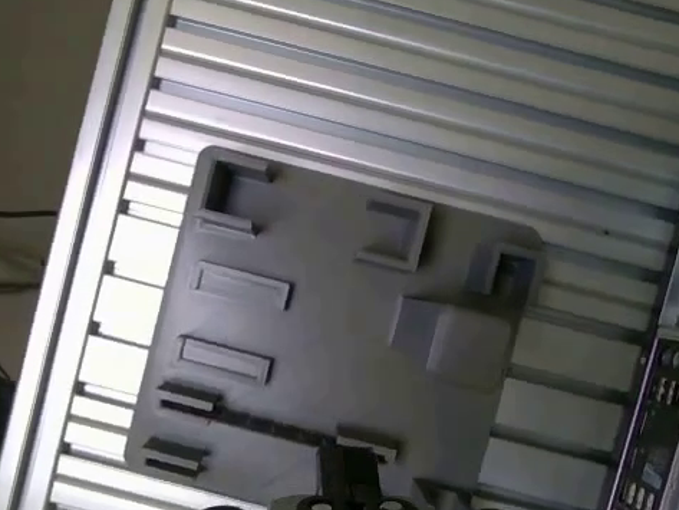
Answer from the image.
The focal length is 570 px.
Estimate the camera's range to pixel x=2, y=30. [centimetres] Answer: Pixel x=2, y=30 sits about 113.5 cm away.
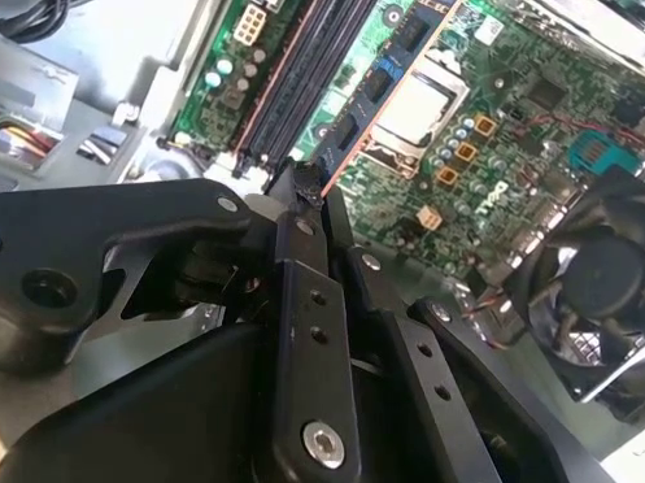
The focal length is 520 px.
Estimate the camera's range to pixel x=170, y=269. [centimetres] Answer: Pixel x=170, y=269 sits about 10.4 cm away.
